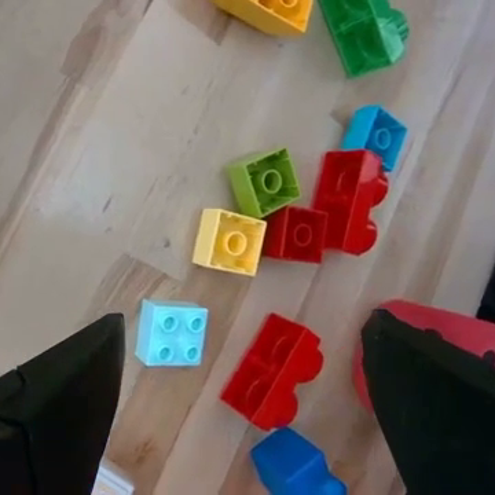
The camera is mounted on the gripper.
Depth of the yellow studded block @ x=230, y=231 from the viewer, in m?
0.245 m
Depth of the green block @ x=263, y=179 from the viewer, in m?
0.247 m
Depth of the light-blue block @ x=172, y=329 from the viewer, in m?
0.232 m
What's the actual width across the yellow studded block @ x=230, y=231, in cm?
3.5 cm
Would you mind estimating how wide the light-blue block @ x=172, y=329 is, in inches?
1.4 in
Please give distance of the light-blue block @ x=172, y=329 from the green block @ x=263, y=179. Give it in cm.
9.5 cm
